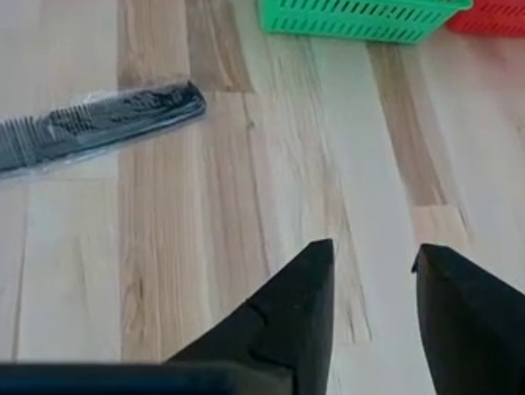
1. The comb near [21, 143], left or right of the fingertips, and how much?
With respect to the gripper tips, the lateral displacement of the comb near [21, 143] is 17.5 cm to the left.
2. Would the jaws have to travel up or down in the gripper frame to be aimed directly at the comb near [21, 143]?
In the gripper's own frame, the vertical direction toward the comb near [21, 143] is down.
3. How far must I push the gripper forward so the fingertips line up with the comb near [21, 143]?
Projected onto the approach axis, the distance from the fingertips to the comb near [21, 143] comes to 16.3 cm.
